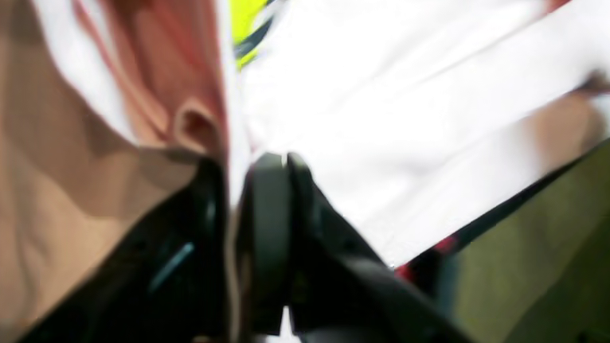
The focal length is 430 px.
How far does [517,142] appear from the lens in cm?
29.0

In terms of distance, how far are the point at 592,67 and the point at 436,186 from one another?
138 mm

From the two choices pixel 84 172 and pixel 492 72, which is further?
pixel 492 72

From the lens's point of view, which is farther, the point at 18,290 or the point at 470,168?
the point at 470,168

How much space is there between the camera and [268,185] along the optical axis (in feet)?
0.318

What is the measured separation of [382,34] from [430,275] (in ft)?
0.424

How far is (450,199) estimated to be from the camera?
256 millimetres

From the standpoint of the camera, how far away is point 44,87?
0.151m

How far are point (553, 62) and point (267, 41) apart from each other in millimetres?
183

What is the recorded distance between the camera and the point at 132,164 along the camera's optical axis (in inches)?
6.08

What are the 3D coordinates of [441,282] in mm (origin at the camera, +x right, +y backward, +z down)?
(73, -243, 61)

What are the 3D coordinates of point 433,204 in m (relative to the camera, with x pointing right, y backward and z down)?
(0.069, -0.247, 0.019)

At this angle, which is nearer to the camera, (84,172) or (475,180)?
(84,172)

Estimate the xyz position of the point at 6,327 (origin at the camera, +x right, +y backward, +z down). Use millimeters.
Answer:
(-105, -137, 55)

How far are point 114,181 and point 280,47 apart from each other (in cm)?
9.6

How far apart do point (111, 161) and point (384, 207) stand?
0.136m

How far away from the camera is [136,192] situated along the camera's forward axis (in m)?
0.154

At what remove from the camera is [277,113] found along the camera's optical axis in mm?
199

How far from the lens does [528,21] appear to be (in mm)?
277

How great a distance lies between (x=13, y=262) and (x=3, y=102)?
0.058 meters

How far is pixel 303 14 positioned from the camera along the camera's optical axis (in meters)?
0.205
